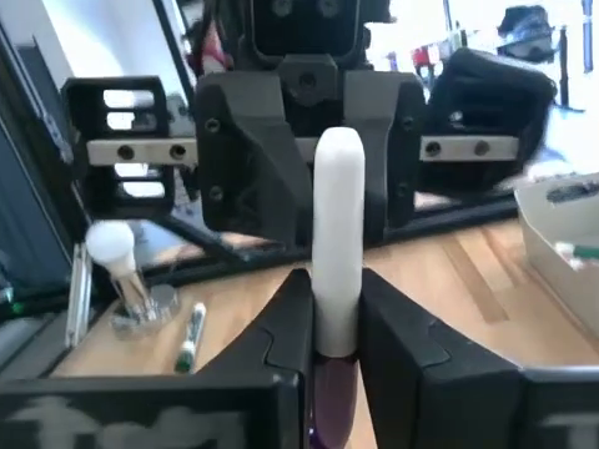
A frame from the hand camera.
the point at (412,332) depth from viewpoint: 71 mm
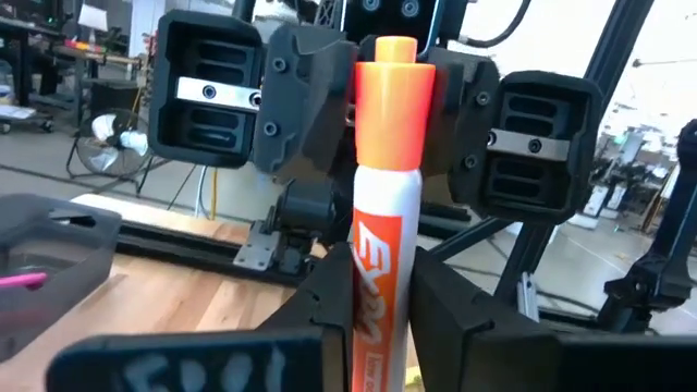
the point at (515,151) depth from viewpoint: 149 mm
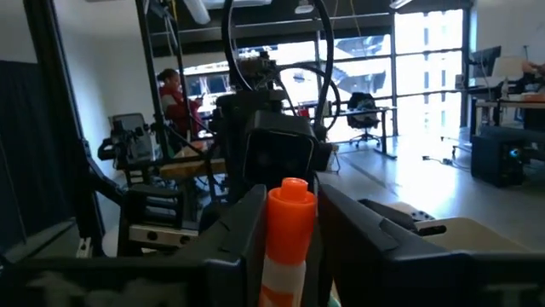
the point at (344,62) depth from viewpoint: 4638 mm
